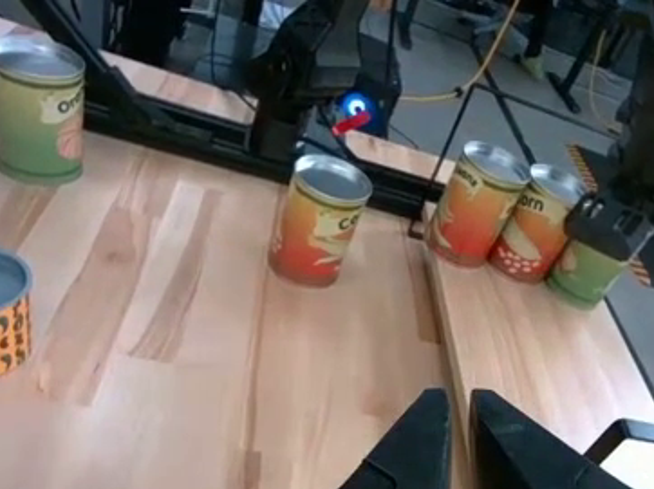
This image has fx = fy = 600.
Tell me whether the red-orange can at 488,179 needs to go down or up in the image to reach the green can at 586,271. down
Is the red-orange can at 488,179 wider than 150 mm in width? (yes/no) no
